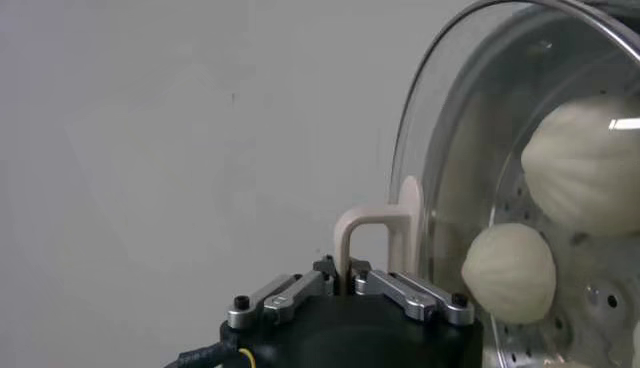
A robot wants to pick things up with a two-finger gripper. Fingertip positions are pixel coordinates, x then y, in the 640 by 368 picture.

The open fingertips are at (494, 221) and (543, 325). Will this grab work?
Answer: Yes

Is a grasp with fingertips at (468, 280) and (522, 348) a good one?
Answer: No

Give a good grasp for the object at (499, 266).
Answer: [[501, 218], [530, 332]]

